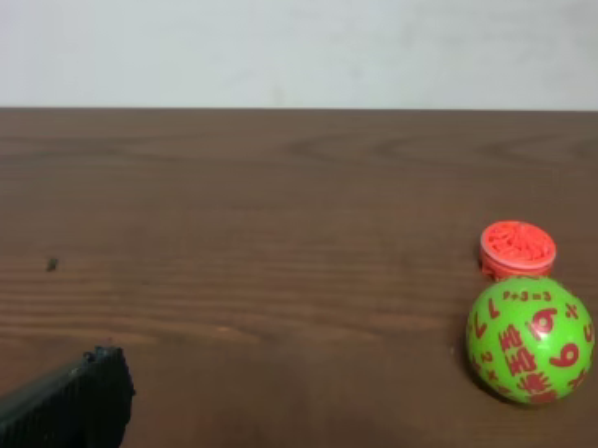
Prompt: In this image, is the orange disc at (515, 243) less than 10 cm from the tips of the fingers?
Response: no

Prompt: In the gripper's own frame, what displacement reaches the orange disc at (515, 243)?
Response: right 9.9 cm / down 12.4 cm / forward 24.3 cm

